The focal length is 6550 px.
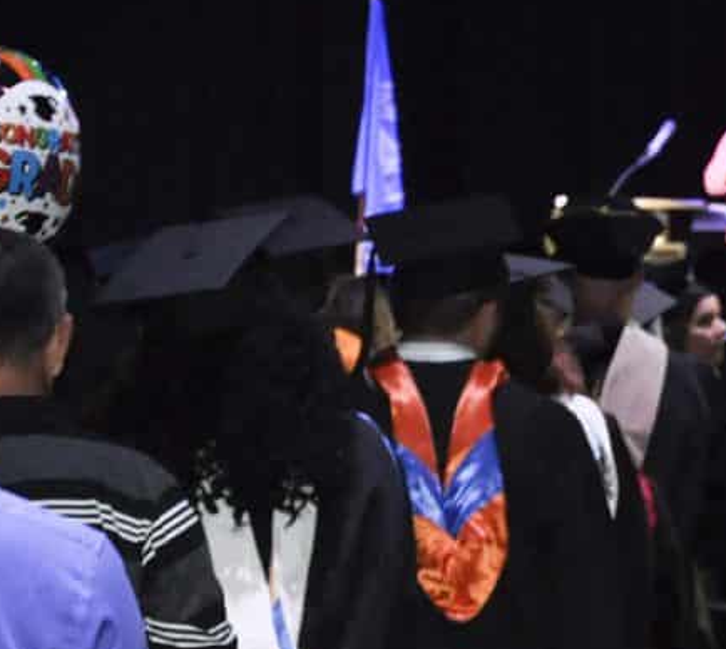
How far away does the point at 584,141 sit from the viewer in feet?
110

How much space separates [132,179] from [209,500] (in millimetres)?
23575

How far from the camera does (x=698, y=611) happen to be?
13.5 meters

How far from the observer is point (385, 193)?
2414 centimetres

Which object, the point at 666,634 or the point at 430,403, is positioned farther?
the point at 666,634

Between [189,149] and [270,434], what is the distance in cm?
2411

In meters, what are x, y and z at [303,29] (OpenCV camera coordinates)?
(-0.29, -1.46, 32.41)

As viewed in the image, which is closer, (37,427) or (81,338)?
(37,427)

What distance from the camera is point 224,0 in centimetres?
3208

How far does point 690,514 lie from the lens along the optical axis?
44.6 feet

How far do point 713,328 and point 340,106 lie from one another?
16634 millimetres

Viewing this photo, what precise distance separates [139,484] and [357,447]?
1588 millimetres

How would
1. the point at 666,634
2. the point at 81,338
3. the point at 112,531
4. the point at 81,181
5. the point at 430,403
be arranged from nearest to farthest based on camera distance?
1. the point at 112,531
2. the point at 81,338
3. the point at 430,403
4. the point at 666,634
5. the point at 81,181

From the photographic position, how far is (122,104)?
1246 inches

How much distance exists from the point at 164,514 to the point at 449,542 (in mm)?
3156

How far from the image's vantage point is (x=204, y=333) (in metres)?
7.85

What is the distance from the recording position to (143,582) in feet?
21.4

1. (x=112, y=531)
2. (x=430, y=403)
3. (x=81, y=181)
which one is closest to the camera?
(x=112, y=531)

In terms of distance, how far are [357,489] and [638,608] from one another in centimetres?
273

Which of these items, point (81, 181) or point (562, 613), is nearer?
point (562, 613)

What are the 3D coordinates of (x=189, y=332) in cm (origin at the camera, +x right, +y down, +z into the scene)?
(-21, 1, 786)

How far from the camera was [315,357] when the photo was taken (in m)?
7.82

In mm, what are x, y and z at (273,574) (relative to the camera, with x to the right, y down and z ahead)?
(-110, 307, 8039)
